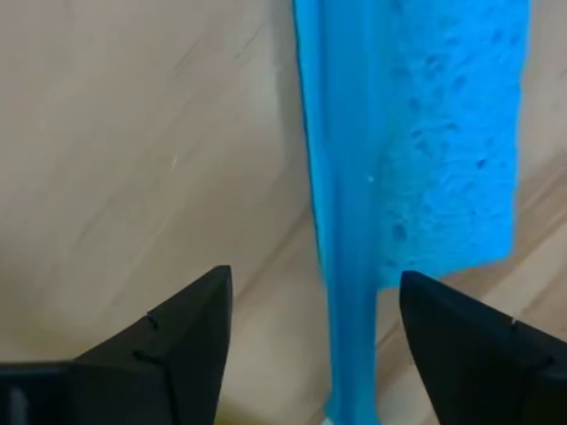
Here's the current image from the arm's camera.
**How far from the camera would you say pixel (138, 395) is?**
Depth: 5.1 cm.

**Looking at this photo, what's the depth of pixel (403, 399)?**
I'd estimate 15.6 cm.

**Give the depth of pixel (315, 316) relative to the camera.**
Roughly 13.6 cm.

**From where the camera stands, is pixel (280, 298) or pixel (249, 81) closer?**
Pixel (249, 81) sits closer.

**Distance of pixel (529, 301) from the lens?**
It's 15.4 cm away.

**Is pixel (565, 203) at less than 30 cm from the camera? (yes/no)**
Yes

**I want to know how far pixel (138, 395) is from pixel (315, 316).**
I'd say 9.0 cm.

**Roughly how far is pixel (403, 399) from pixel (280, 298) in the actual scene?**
Around 7.2 cm.

